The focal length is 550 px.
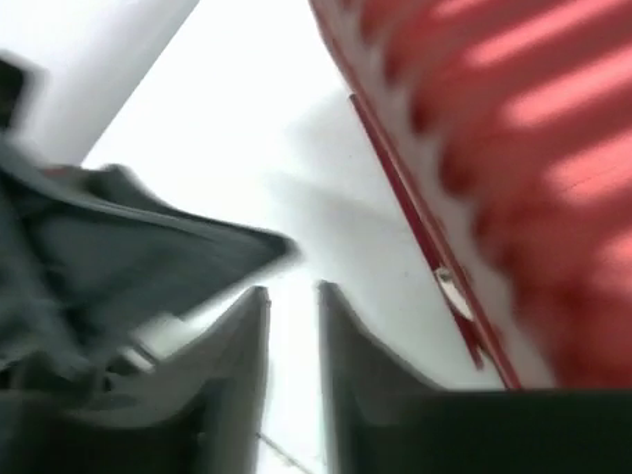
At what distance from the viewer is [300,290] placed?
0.47 metres

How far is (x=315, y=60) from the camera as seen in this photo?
57.6 cm

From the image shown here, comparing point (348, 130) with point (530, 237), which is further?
point (348, 130)

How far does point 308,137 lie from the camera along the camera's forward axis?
21.12 inches

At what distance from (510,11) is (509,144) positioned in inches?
2.40

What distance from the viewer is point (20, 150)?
0.21 metres

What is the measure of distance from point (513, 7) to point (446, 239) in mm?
92

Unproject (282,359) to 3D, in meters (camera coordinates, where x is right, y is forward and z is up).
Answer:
(-0.028, 0.451, -0.100)

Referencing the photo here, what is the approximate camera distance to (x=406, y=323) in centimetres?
42.4

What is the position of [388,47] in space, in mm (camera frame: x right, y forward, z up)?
(31, 230, 80)

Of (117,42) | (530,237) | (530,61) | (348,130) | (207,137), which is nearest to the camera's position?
(530,237)

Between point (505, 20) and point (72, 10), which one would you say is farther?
point (72, 10)

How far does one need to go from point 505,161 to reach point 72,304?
16.7 cm

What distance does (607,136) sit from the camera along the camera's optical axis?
17.0 centimetres

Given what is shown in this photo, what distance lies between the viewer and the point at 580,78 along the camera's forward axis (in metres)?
0.18

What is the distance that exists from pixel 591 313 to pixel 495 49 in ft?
0.33

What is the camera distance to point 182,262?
0.21m

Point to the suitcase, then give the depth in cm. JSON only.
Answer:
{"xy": [560, 97], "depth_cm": 18.1}
